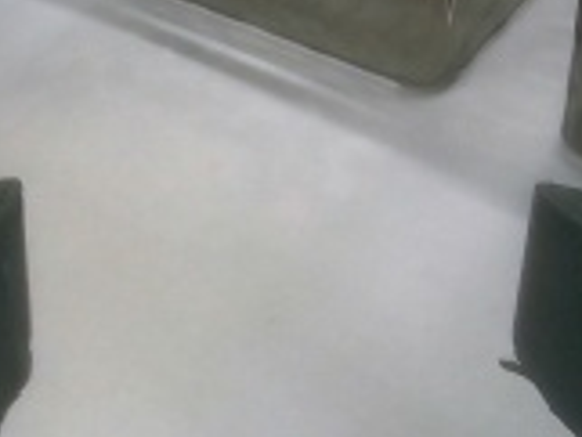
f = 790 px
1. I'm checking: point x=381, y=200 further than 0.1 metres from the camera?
yes
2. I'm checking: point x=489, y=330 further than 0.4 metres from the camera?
no
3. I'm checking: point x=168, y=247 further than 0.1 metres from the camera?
yes
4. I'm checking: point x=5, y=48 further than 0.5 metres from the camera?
no
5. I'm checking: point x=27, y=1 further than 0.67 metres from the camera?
no
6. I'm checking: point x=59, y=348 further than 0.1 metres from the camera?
yes
